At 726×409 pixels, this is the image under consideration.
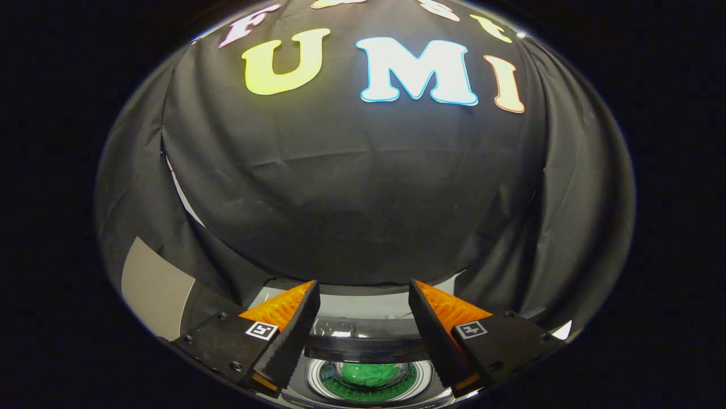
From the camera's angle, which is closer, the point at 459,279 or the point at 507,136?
the point at 507,136

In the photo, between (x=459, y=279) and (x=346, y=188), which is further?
(x=459, y=279)

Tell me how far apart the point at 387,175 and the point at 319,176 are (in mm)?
232

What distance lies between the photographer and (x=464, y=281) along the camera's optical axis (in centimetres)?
93.2

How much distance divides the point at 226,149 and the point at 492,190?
3.612ft

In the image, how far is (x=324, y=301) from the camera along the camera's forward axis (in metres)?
0.935

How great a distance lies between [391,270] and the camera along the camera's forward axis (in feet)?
2.969

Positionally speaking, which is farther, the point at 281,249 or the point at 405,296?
the point at 405,296

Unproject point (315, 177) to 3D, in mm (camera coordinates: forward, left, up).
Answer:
(622, 183, 140)

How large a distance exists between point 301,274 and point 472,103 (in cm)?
119.5

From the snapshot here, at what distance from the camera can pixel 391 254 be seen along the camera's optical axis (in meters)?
0.832

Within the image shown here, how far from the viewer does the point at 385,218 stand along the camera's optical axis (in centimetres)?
71.3

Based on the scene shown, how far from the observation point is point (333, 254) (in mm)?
838

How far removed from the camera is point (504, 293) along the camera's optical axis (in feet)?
2.119

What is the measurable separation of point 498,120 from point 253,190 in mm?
994

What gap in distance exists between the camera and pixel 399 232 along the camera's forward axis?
755 mm

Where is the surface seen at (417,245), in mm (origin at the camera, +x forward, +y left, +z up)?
(805, -223, -168)
